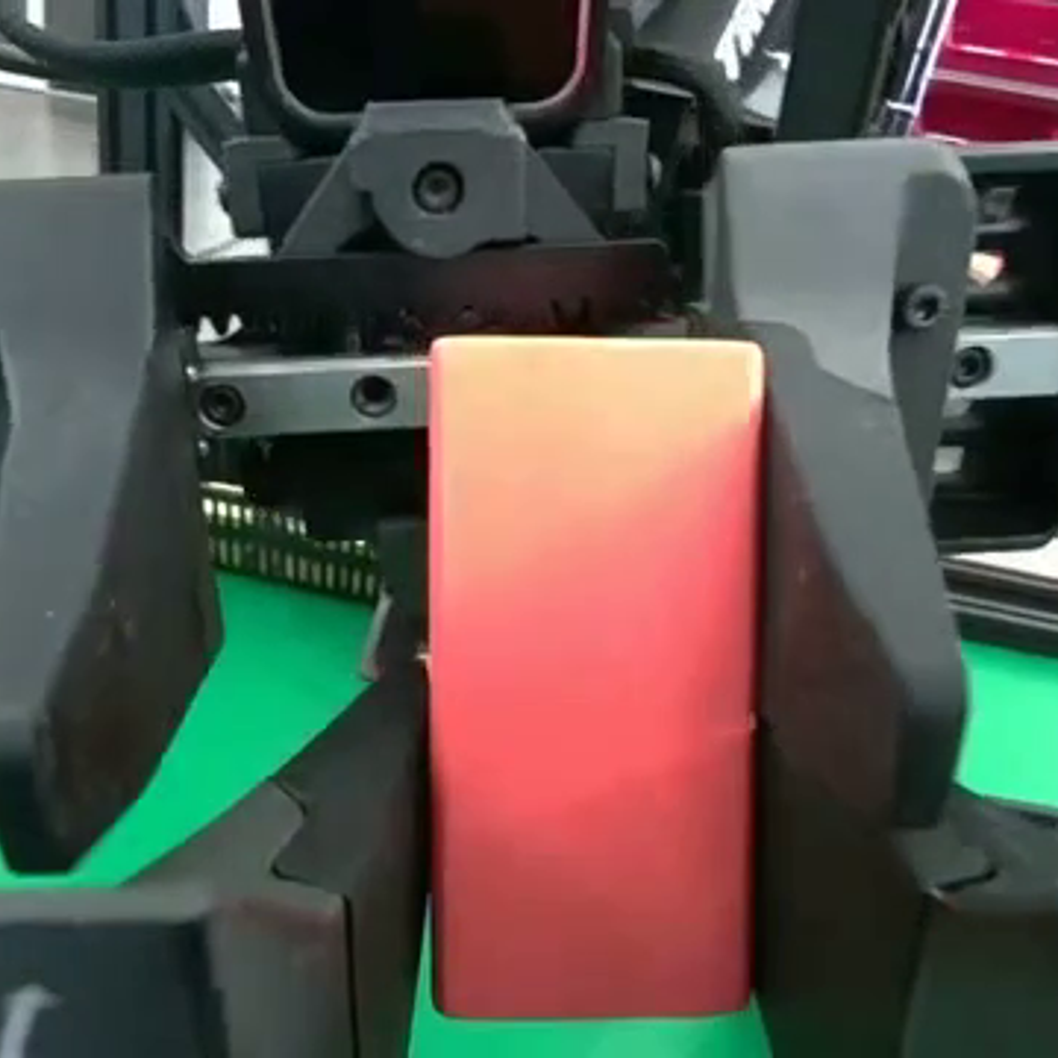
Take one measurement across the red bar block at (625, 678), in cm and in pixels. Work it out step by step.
True size ≈ 2.9 cm
Edges: (433, 678), (753, 678)
Size in the image = 753 - 433 = 320 px
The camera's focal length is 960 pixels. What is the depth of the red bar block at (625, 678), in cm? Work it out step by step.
Depth = focal length · true size / size in the image = 960 · 2.9 / 320 = 8.7 cm
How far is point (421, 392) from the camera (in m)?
0.12
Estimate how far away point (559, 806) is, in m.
0.09
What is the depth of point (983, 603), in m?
0.52
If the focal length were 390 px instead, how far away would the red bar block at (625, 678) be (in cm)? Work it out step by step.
Depth = focal length · true size / size in the image = 390 · 2.9 / 320 = 3.5 cm
